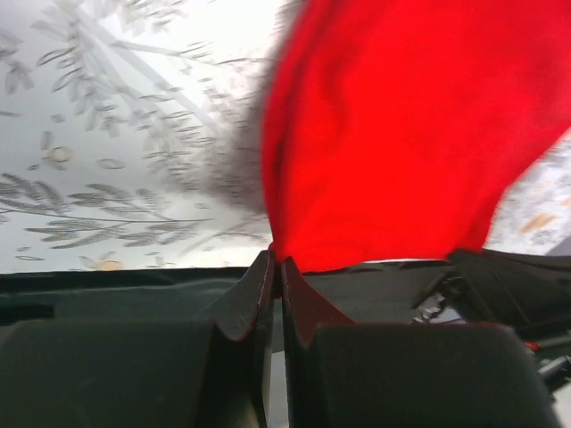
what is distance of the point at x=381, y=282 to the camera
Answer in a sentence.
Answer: In this image, the depth of the point at x=381, y=282 is roughly 13.9 in.
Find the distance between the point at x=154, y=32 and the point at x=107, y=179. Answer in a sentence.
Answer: The distance of the point at x=154, y=32 from the point at x=107, y=179 is about 2.3 in.
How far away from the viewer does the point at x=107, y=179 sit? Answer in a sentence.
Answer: The distance between the lens and the point at x=107, y=179 is 5.3 in.
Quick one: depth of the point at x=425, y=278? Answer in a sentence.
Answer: The point at x=425, y=278 has a depth from the camera of 16.0 in.
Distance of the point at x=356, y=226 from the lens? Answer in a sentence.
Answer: The distance from the camera to the point at x=356, y=226 comes out to 8.7 in.
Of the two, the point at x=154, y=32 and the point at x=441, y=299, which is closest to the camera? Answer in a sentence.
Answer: Out of the point at x=154, y=32 and the point at x=441, y=299, closest to the camera is the point at x=154, y=32.
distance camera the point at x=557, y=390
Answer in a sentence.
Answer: The z-distance from the camera to the point at x=557, y=390 is 15.7 in.
